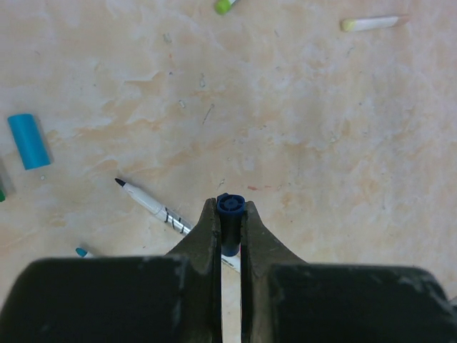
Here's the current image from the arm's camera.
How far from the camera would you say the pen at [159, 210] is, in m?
The camera is 0.196 m from the pen at [159, 210].
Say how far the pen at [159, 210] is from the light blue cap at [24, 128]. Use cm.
About 9.2 cm, straight-line.
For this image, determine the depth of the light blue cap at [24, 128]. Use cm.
Roughly 15.2 cm from the viewpoint.
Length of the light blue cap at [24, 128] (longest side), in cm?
My estimate is 3.0 cm.
